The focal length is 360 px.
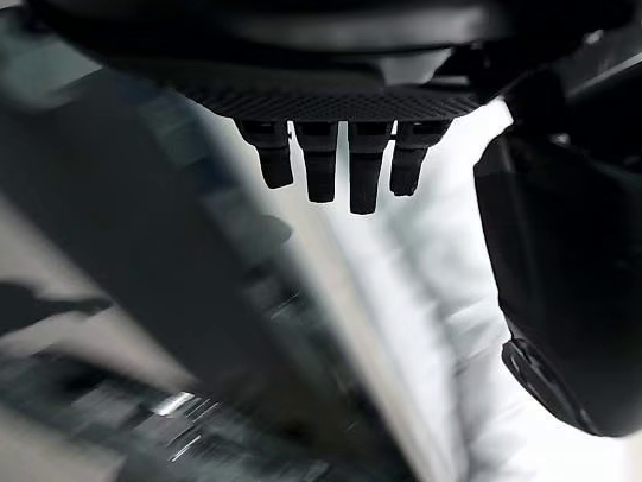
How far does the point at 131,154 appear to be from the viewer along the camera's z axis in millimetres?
226

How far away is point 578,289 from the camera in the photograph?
0.071 meters

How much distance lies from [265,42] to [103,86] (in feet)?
0.657

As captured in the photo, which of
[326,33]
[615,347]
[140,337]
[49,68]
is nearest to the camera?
[326,33]

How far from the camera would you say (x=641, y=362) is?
7.0 centimetres

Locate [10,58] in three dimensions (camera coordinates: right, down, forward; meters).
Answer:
(-0.163, -0.096, 0.203)

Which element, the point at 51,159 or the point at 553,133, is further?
the point at 51,159

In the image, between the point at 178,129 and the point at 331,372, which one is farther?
the point at 331,372

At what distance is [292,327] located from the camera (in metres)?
0.289

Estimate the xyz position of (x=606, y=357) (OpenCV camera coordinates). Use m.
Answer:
(0.064, 0.026, 0.074)

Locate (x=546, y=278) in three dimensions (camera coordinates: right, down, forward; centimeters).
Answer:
(5.0, 0.8, 7.5)

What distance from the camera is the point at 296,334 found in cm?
29.3

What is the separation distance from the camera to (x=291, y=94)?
63 millimetres

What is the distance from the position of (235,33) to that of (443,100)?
35 millimetres

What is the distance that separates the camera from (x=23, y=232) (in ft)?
0.805

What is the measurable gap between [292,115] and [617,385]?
0.095 metres

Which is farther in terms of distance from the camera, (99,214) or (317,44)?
(99,214)

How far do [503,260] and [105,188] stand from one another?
235 mm

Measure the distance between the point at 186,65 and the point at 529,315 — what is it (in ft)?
0.289

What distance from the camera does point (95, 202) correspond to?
0.239m

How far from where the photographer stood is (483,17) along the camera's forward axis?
4.4 centimetres

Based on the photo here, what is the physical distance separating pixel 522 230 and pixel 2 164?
27.9 cm

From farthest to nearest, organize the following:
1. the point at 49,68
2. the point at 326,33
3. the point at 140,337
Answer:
1. the point at 140,337
2. the point at 49,68
3. the point at 326,33
